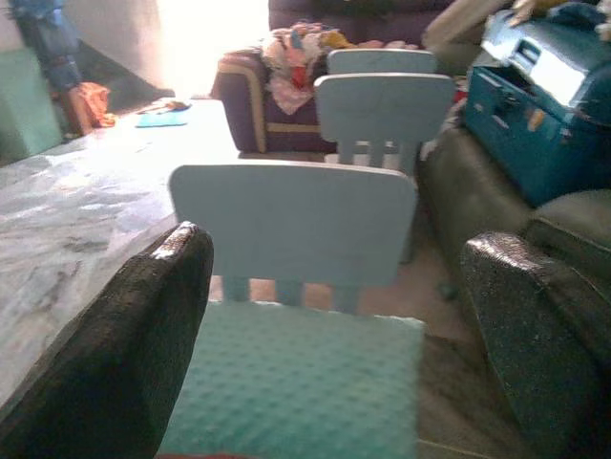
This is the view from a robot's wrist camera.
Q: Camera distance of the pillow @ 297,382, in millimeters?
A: ~469 millimeters
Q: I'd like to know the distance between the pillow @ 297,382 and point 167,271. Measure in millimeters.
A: ~441 millimeters
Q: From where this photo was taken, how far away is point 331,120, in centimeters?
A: ~108.4 centimeters
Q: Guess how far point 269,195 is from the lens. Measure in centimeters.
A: ~58.3 centimeters
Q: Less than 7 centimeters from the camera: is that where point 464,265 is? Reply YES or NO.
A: NO
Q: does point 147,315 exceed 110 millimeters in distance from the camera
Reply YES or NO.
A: NO
